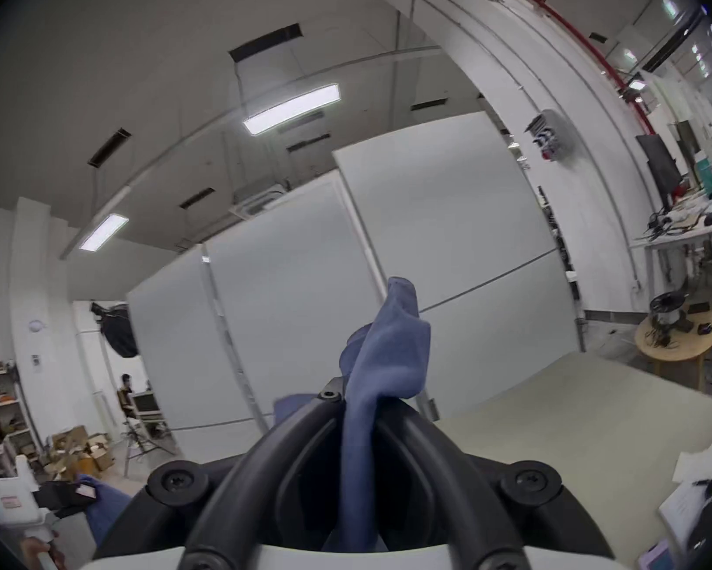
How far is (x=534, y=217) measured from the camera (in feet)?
4.339

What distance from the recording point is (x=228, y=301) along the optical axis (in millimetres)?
1444

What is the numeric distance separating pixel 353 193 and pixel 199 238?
8978 millimetres

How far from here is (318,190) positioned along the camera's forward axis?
56.28 inches

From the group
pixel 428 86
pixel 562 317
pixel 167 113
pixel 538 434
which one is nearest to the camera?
pixel 538 434

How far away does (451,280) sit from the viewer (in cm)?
134.3

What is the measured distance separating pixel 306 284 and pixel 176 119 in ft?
14.971

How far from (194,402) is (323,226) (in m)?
1.547

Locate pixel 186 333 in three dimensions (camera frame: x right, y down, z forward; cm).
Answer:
(-117.1, 34.3, 145.1)

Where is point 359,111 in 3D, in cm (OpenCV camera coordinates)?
(10.7, -456.8, 555.8)

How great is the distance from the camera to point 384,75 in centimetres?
448.9

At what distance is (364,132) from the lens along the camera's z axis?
650.3 cm

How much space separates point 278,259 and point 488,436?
4.476 feet

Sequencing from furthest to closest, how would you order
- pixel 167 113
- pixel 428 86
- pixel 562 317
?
pixel 428 86
pixel 167 113
pixel 562 317

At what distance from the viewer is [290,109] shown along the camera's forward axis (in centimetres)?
246.5

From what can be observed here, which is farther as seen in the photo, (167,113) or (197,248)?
(167,113)

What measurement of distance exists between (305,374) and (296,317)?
1.133 feet

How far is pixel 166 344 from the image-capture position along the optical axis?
146.5 centimetres

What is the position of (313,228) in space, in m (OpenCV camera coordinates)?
(-0.246, -0.329, 1.422)

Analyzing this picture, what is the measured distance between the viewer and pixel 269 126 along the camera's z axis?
102.13 inches

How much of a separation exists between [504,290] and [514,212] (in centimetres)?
50.5

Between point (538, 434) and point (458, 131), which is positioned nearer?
point (538, 434)
